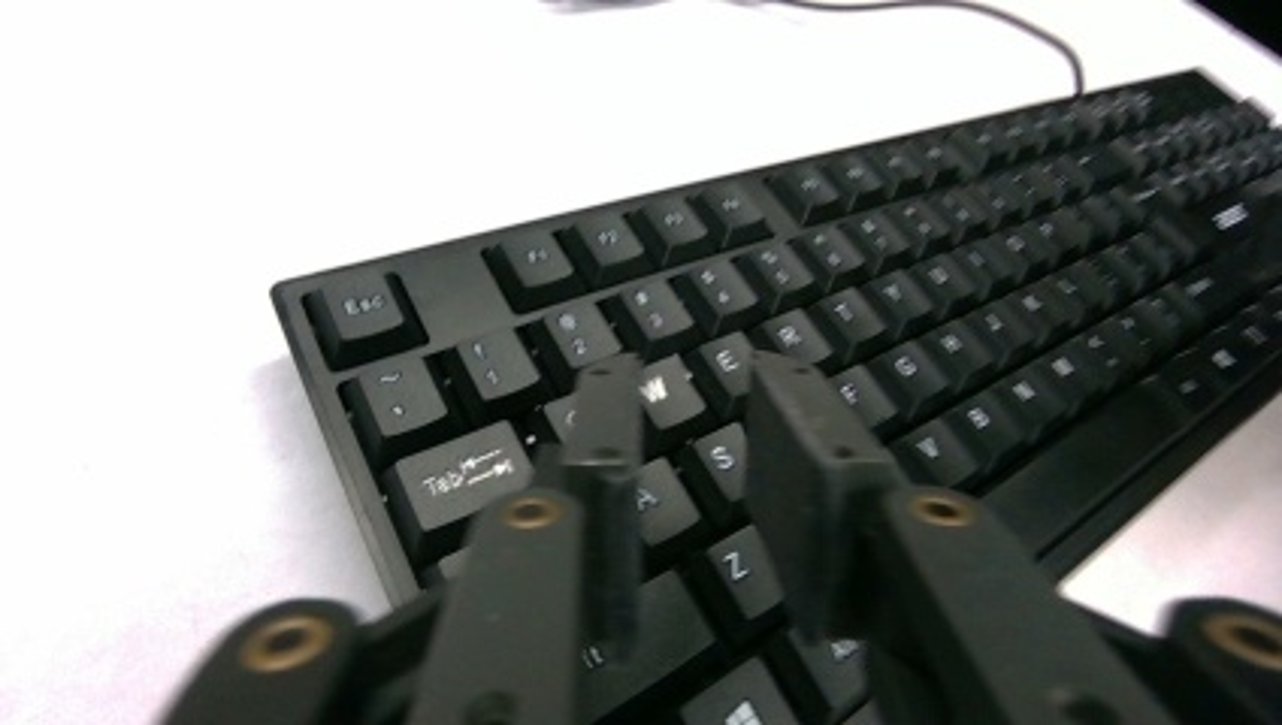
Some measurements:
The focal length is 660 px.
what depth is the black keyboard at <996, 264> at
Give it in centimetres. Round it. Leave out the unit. 19
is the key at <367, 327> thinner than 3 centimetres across Yes.
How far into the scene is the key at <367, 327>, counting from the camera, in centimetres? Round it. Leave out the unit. 13
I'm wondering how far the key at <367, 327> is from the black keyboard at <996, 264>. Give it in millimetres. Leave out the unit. 168
